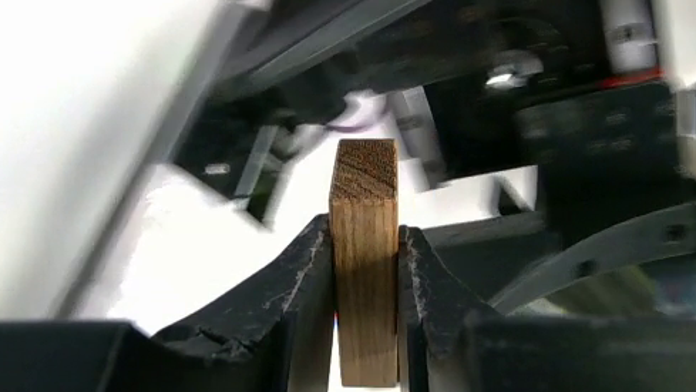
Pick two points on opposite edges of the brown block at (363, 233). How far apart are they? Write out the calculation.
Actual size ≈ 6.4 cm
Opposite edges: (363, 140), (363, 385)
Size in pixels = 385 - 140 = 245 px
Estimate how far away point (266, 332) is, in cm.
7.3
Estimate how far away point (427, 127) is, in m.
0.213
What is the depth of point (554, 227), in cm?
19.0
